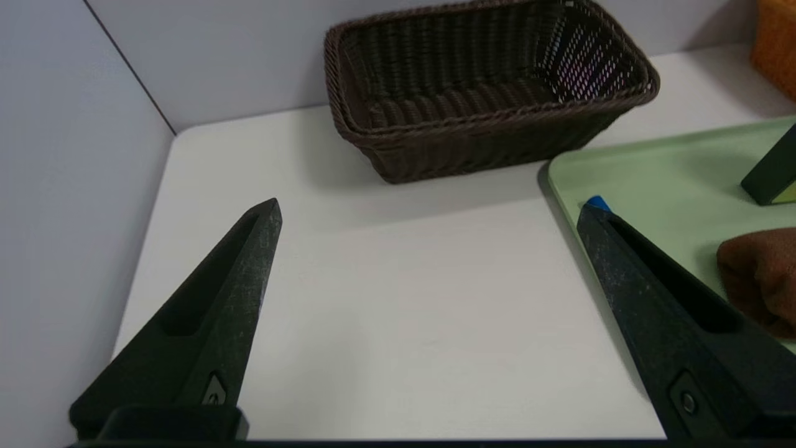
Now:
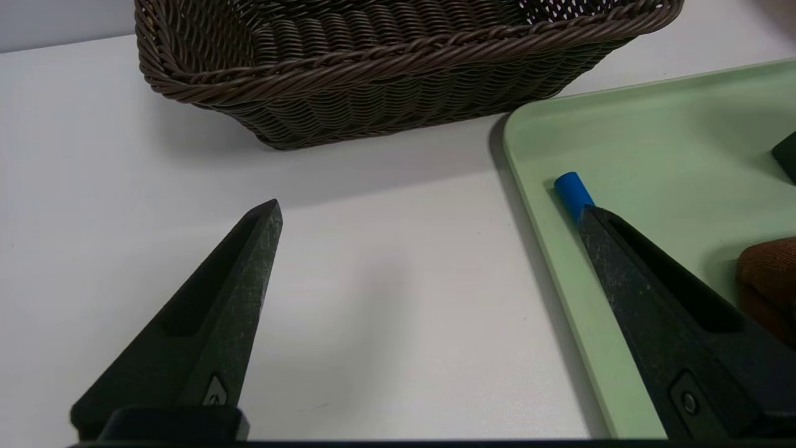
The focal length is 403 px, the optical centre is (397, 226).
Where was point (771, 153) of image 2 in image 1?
[740, 185]
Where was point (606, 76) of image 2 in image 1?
[621, 136]
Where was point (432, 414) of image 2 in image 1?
[512, 346]
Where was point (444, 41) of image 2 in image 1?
[514, 111]
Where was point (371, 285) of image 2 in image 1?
[463, 268]
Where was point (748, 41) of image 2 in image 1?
[720, 112]
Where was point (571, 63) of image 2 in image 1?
[592, 125]
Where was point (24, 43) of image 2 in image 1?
[212, 118]
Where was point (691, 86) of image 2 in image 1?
[680, 141]
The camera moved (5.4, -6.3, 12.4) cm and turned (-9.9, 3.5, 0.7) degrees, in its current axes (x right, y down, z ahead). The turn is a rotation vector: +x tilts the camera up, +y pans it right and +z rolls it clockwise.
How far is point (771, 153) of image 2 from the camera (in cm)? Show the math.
Match in image 1: (740, 185)
Lens distortion: small
Corrected for the turn = (740, 185) rotated by (9.9, -3.5, -0.7) degrees = (709, 112)
Parallax in x = 709 - 771 = -62 px
Pixels from centre = 709 - 397 = 312 px
Depth = (focal length * move right - pixels from centre * move ahead) / parallax = (403 * 5.4 - 312 * 12.4) / (-62) = (2176.2 - 3868.8) / (-62) = -1692.6 / (-62) = 27.3 cm
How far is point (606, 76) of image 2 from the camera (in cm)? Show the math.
Match in image 1: (621, 136)
Lens distortion: small
Corrected for the turn = (621, 136) rotated by (9.9, -3.5, -0.7) degrees = (600, 61)
Parallax in y = 61 - 76 = -15 px
Pixels from centre = 61 - 226 = -165 px
Depth = (focal length * move down - pixels from centre * move ahead) / parallax = (403 * (-6.3) - (-165) * 12.4) / (-15) = (-2538.9 - (-2046)) / (-15) = -492.9 / (-15) = 32.9 cm
